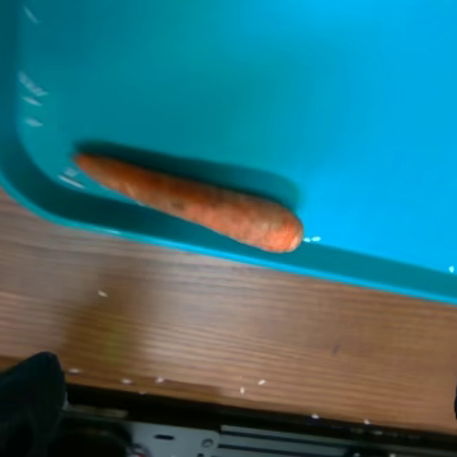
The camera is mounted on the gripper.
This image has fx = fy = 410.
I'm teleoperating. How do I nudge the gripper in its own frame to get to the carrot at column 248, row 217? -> left: 0.007 metres, down: 0.020 metres, forward: 0.133 metres
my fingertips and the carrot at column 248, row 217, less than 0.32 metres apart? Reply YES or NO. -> YES
